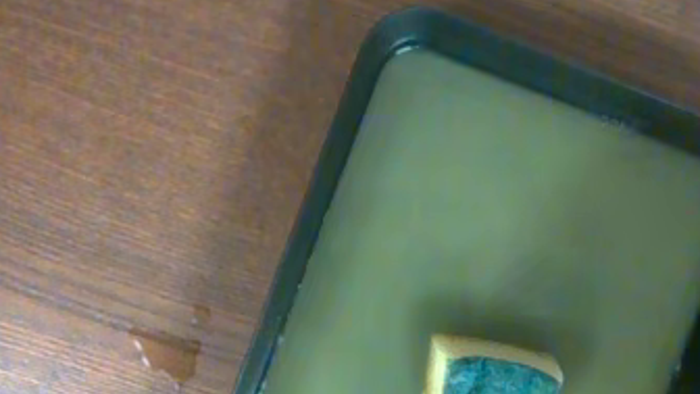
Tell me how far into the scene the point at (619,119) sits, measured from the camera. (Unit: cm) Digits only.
29.2
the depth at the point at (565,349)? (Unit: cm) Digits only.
29.4
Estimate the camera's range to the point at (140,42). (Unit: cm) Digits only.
31.3
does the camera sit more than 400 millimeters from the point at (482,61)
Nope
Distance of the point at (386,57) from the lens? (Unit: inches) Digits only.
11.6
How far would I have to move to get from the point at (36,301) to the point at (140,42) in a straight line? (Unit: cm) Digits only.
12.3
